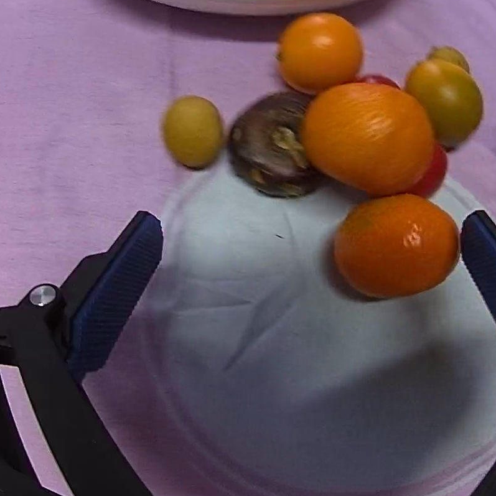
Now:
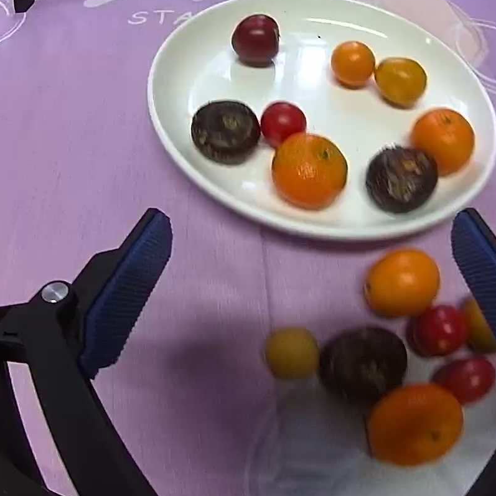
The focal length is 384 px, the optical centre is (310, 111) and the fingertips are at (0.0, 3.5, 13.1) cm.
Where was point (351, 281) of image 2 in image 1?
[268, 64]
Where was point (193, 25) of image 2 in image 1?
out of view
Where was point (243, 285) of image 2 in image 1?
[145, 70]
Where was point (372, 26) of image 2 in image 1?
out of view
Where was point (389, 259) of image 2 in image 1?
[302, 20]
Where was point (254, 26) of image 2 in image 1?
out of view
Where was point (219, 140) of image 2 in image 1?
out of view
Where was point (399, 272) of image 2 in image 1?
[315, 33]
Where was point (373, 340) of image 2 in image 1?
[286, 102]
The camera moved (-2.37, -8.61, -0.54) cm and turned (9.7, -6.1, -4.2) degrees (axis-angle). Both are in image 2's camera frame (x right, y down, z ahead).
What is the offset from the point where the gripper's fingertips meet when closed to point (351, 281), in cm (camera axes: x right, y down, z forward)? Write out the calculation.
In image 1: (268, 64)
Lens distortion: too large to triangulate
Depth ≈ 19.8 cm
Right of the camera ≈ 2.3 cm
Down from the camera ≈ 9.5 cm
From the fingertips = (right, down, depth) − fingertips = (2.3, 9.5, 19.8) − (0.0, 3.5, 13.1) = (2.3, 6.0, 6.7) cm
Between the fingers? no
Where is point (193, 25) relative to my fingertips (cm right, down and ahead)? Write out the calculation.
In image 1: out of view, so can't triangulate
Depth ≈ 29.9 cm
Right of the camera ≈ -9.6 cm
Down from the camera ≈ -7.1 cm
From the fingertips = (right, down, depth) − fingertips = (-9.6, -7.1, 29.9) − (0.0, 3.5, 13.1) = (-9.6, -10.6, 16.8) cm
Between the fingers? no
